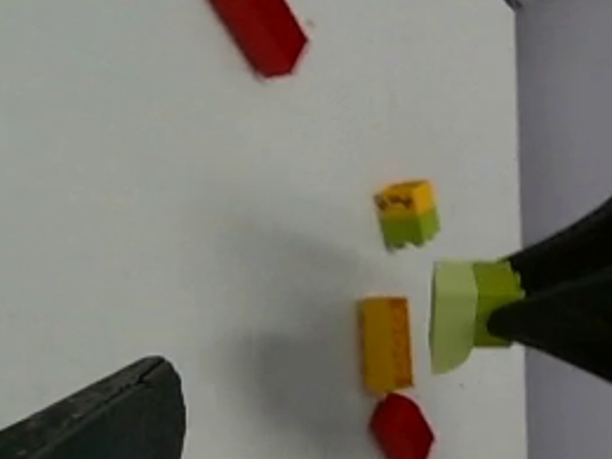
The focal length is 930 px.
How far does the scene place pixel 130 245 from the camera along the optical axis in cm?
45.0

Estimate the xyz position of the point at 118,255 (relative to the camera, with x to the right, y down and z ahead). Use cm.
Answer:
(-8.3, 1.2, 44.2)

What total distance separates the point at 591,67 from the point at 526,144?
108 mm

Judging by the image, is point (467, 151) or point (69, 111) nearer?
point (69, 111)

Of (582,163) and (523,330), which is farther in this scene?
(582,163)

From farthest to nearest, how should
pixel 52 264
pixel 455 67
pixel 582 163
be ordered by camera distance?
pixel 582 163
pixel 455 67
pixel 52 264

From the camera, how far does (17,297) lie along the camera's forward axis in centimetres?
39.2

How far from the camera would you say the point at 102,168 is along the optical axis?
44.0cm

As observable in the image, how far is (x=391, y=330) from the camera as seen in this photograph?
0.612m

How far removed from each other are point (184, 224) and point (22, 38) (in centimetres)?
11.9

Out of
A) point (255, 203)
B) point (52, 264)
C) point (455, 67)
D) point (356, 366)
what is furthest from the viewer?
point (455, 67)

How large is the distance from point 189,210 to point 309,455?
169mm

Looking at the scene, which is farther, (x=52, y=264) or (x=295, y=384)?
(x=295, y=384)

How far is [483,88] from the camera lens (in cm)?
86.2

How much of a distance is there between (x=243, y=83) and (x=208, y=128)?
0.145ft

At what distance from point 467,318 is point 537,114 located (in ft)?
2.007

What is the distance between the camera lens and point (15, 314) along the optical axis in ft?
1.284

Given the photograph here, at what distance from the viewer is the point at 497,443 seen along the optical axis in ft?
2.643

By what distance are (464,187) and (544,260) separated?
0.354 m

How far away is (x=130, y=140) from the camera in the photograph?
0.458 meters

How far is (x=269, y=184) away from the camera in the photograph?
550mm

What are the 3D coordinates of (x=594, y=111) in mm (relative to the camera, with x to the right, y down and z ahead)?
(305, -126, 953)

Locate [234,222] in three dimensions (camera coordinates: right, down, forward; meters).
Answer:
(-0.037, -0.003, 0.517)
